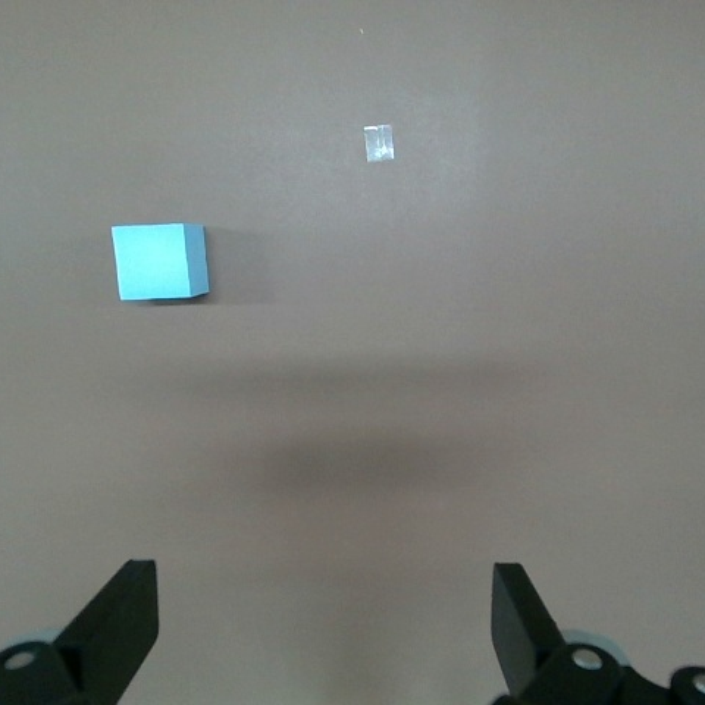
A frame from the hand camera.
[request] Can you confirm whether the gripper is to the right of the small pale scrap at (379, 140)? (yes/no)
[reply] no
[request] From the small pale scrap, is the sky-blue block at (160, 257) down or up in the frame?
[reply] down
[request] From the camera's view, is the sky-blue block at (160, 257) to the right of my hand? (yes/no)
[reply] no
